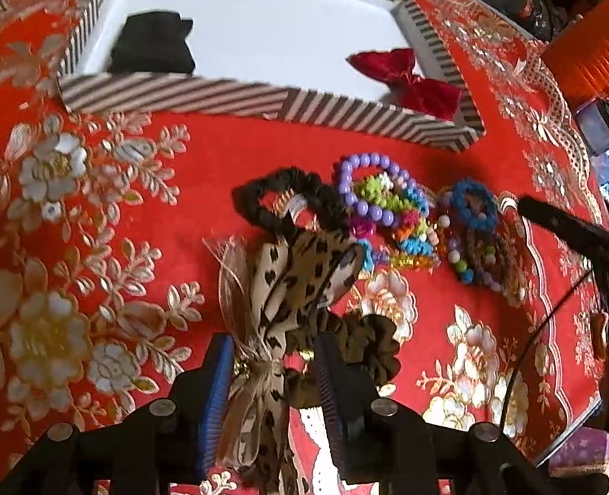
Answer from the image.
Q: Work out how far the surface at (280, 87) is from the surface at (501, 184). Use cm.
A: A string stretched from the surface at (280, 87) to the surface at (501, 184) would measure 24.9 cm.
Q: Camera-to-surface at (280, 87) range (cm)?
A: The depth at the surface at (280, 87) is 19.4 cm.
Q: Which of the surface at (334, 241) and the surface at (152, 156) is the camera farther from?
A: Comparing how far the surface at (334, 241) and the surface at (152, 156) are from the camera, the farther is the surface at (152, 156).
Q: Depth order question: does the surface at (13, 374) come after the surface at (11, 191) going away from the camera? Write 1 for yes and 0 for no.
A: 0
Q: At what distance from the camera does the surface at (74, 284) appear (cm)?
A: From the lens, the surface at (74, 284) is about 15.1 cm away.
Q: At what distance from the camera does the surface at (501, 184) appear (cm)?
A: The surface at (501, 184) sits 31.0 cm from the camera.
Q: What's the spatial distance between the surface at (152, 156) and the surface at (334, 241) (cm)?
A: The direct distance between the surface at (152, 156) and the surface at (334, 241) works out to 12.5 cm.
